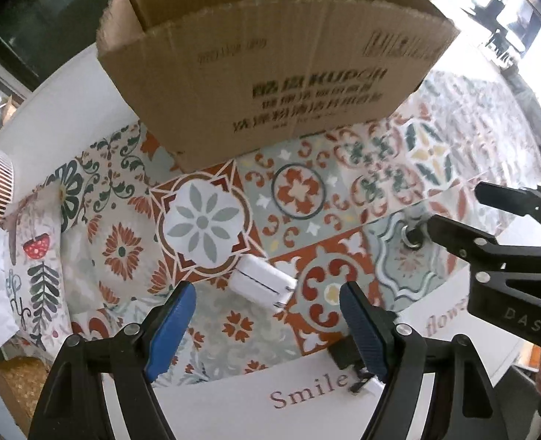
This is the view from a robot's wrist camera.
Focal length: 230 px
Query: the depth at the patterned cloth @ [204, 225]?
Result: Approximately 202 mm
Query: How far into the scene is the box @ [270, 66], counting from the camera?
Result: Approximately 103 mm
Query: If I'm looking through this camera, how far away is the white charger @ [263, 282]?
Result: Approximately 153 mm
Query: What's the as-the-crow-flies distance from the patterned cloth @ [204, 225] to the white charger @ [263, 282]?
Result: Approximately 83 mm
Query: how far away is the spot at pixel [333, 54] from the camera in this shot
Result: Approximately 103 mm
